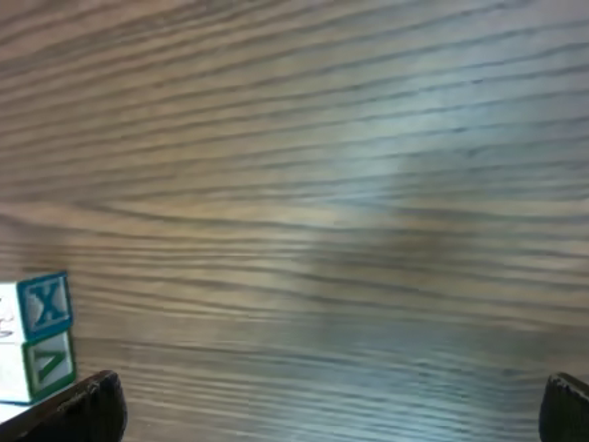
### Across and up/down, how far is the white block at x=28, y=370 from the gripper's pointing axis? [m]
The in-plane displacement from the gripper axis to the white block at x=28, y=370 amounts to 0.146 m to the left and 0.073 m down.

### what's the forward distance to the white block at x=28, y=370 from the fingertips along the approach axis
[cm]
About 8.9 cm, forward only.

